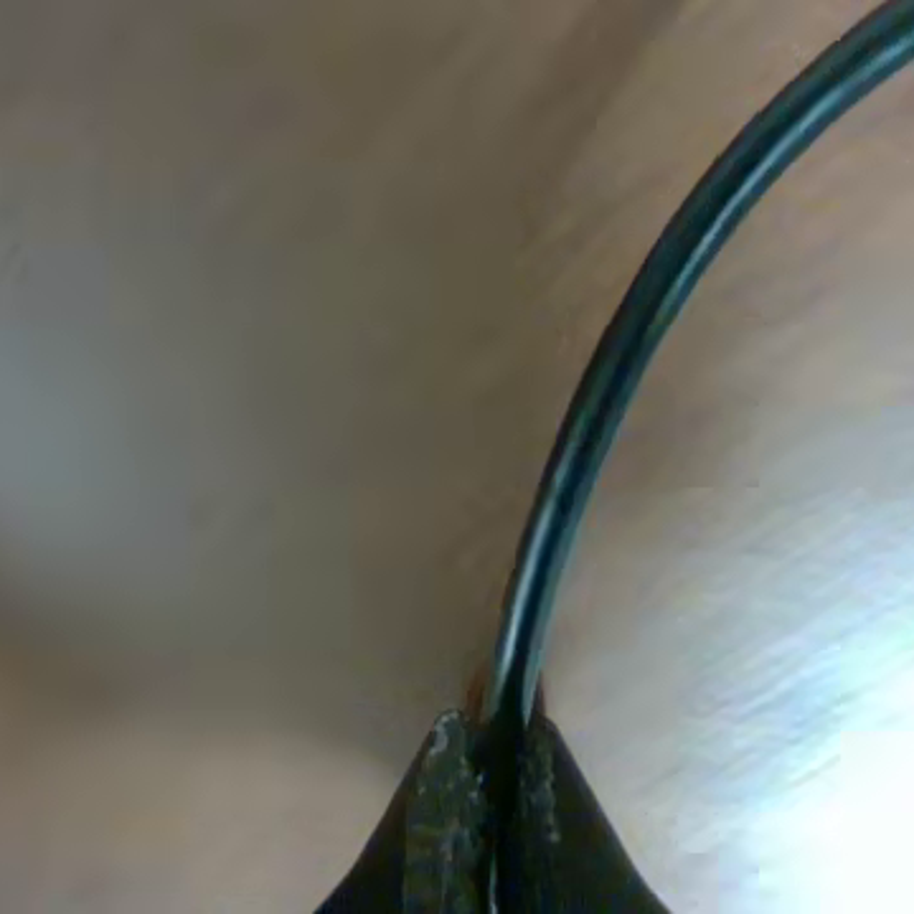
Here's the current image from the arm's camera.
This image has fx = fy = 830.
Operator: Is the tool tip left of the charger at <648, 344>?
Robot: Yes.
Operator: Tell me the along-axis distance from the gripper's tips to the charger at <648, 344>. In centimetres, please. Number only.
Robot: 0.8
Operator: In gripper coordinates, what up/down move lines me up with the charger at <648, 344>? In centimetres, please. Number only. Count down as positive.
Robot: -4.7
